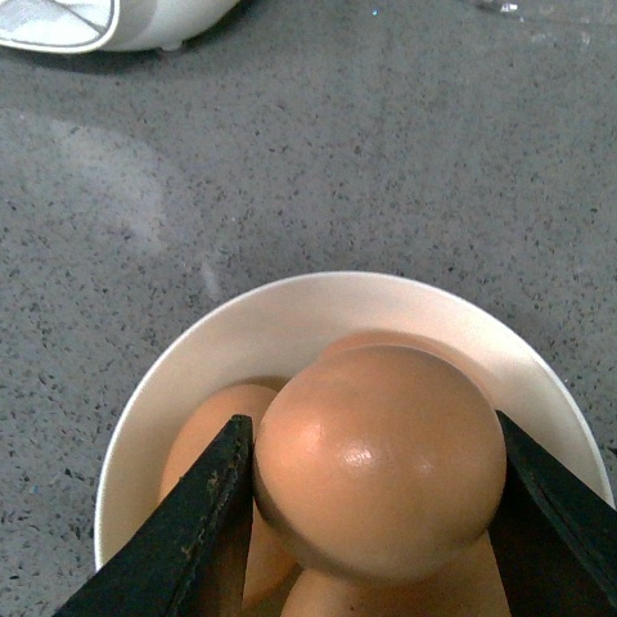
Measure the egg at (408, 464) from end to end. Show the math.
Actual span ≈ 4.1 cm
Edge pixels: (255, 464), (505, 464)
Apparent span = 505 − 255 = 250 px
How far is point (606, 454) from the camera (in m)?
0.164
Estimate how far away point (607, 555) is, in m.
0.063
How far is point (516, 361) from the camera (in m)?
0.133
